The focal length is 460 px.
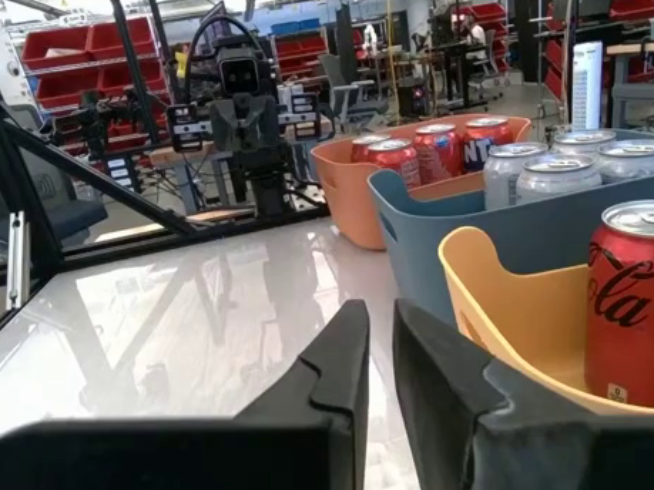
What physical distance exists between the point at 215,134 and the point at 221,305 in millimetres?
208

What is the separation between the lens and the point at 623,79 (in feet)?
11.854

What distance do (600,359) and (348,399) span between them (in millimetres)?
285

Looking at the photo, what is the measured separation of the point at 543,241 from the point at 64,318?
0.572 metres

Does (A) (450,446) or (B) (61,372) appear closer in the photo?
(A) (450,446)

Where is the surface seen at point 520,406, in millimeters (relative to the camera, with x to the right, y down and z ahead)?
(26, 22, 61)

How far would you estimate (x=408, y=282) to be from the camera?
0.411 metres

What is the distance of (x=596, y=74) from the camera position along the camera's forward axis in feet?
10.310

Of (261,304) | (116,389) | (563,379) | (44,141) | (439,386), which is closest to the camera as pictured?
(439,386)

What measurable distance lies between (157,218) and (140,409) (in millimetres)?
426

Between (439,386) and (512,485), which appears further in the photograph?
(439,386)

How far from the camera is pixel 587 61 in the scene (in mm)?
3118

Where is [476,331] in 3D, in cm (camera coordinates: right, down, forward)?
(7.2, 4.1, 22.0)

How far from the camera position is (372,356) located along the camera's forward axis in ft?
1.314

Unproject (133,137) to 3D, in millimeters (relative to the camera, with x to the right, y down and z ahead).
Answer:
(-1092, -607, 2635)

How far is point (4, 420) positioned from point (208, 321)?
203 mm

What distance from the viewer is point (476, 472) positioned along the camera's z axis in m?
0.063

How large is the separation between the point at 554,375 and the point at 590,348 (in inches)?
1.62

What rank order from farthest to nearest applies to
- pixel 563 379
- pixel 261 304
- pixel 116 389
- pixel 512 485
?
pixel 261 304, pixel 116 389, pixel 563 379, pixel 512 485

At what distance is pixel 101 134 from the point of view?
8.151ft

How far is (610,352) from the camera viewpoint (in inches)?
10.91

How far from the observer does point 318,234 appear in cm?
72.2
